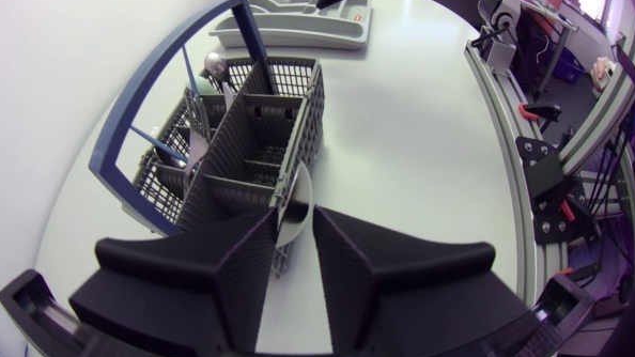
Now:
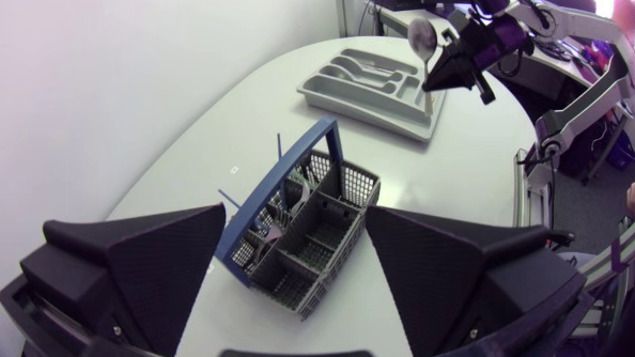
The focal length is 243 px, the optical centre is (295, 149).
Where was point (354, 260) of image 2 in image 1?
[317, 182]
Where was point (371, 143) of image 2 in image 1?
hidden
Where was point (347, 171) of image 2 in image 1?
[276, 69]
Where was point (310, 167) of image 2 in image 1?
[229, 80]
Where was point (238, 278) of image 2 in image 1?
[146, 216]
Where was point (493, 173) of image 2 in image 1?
[446, 66]
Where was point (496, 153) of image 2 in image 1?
[442, 49]
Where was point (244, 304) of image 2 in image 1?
hidden
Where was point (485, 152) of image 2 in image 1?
[430, 49]
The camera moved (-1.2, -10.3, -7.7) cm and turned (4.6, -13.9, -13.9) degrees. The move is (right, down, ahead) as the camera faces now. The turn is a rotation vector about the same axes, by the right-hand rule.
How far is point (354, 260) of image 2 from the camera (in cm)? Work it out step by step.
Same point in image 1: (317, 182)
Lens distortion: too large to triangulate
Depth: about 36.4 cm
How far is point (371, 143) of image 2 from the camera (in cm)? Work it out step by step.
Same point in image 1: hidden, so can't triangulate
Depth: about 52.7 cm
